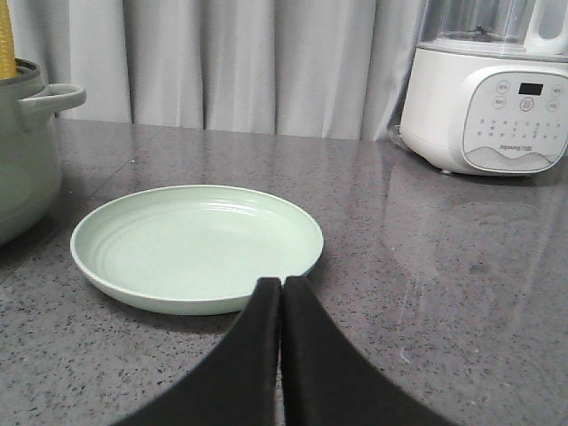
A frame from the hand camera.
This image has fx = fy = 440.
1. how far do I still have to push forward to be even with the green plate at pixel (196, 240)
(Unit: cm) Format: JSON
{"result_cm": 24.8}
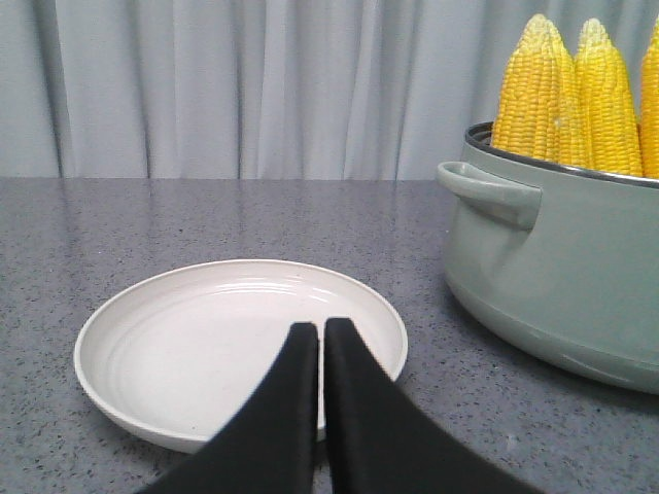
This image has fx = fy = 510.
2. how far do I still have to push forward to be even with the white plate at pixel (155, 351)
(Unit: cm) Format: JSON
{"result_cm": 17.3}
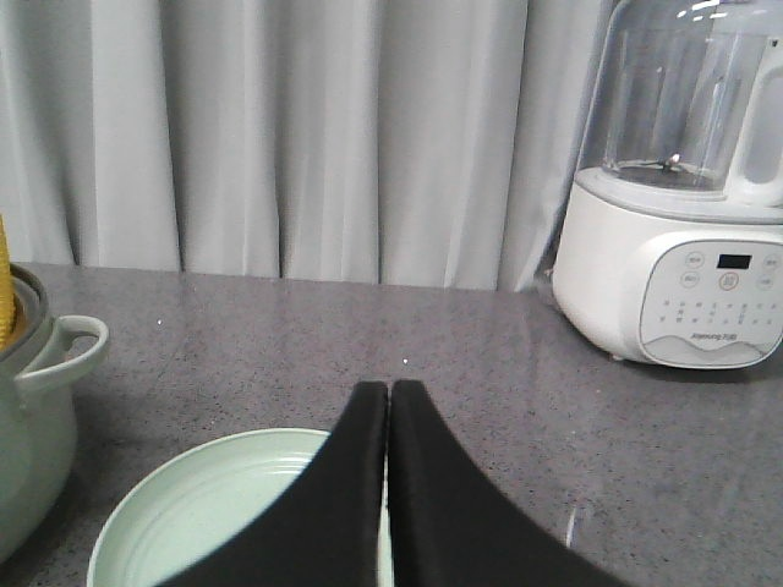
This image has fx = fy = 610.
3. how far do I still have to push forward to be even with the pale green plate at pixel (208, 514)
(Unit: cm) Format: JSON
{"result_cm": 21.4}
